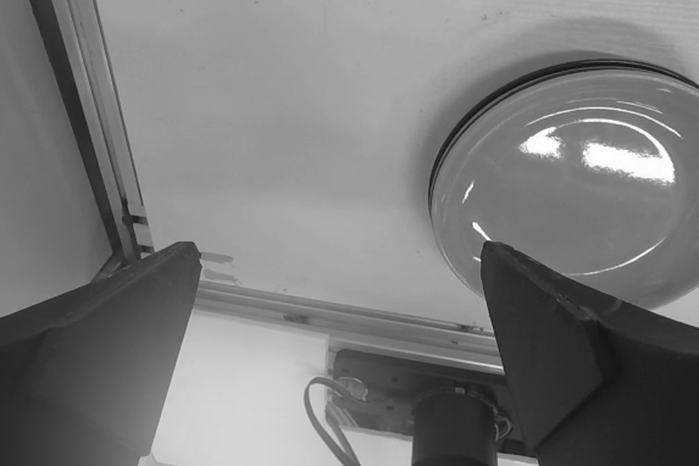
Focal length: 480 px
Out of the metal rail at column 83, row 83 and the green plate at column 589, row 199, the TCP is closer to the green plate.
